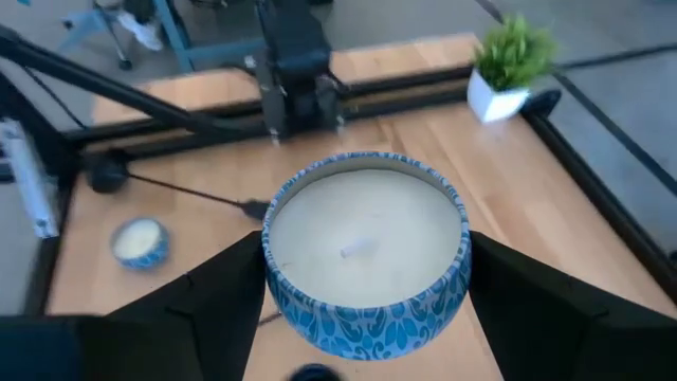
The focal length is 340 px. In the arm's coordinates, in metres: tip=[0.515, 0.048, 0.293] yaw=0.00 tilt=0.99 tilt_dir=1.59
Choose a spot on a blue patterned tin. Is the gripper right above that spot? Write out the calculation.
Blue patterned tin: pixel (365, 249)
Going straight down, the gripper lands at: (370, 246)
Error right in the image ≈ -0.002 m
Error up in the image ≈ -0.006 m
Image right, in the arm's axes = (cos(yaw), sin(yaw)) = (cos(0.00), sin(0.00)) = (1.000, 0.000)
Image up, in the arm's axes = (-sin(yaw), cos(yaw)) = (0.000, 1.000)
Move = error right × image right + error up × image up = -0.002 × (1.000, 0.000) + (-0.006) × (0.000, 1.000) = (-0.002, -0.006) m
New position = tip + move = (0.515, 0.048) + (-0.002, -0.006) = (0.513, 0.042) m
Length of the move = √((-0.002)² + (-0.006)²) = 0.006 m
Lined up (within 0.02 m)? 0.006 < 0.02, so yes
